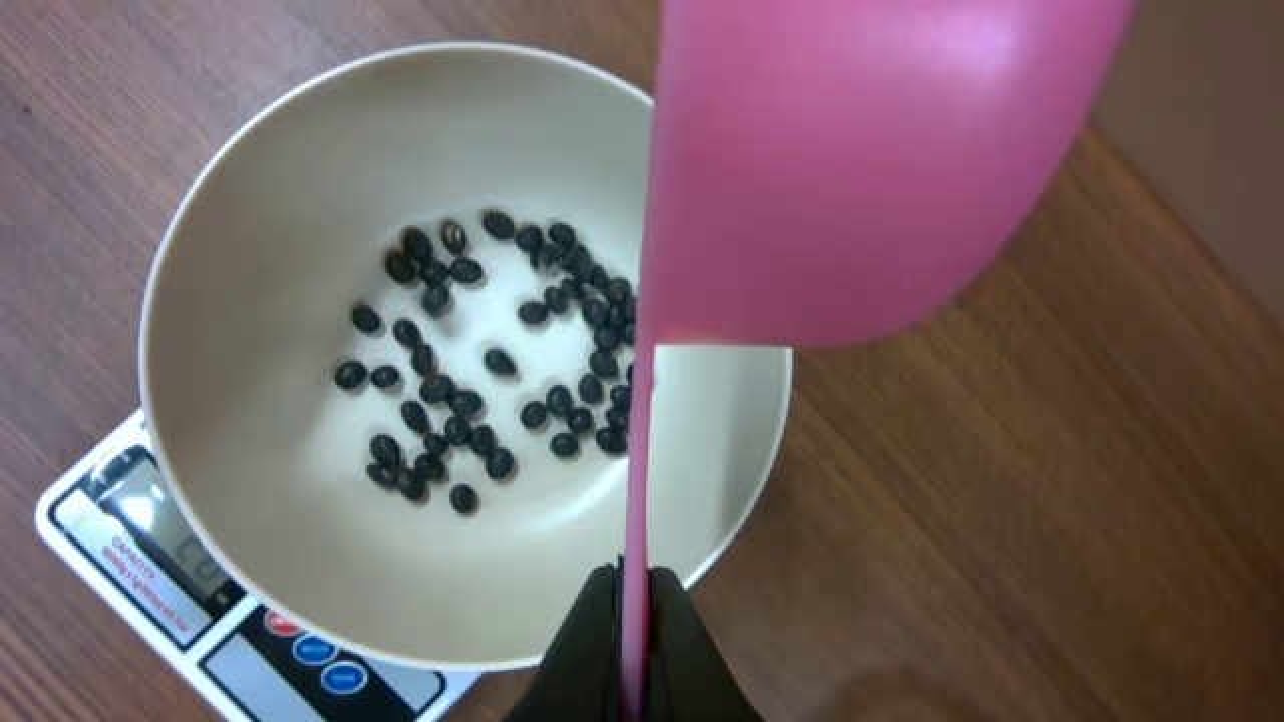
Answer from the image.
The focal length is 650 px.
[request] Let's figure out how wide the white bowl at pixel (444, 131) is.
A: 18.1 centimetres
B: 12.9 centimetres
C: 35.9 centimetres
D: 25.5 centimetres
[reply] B
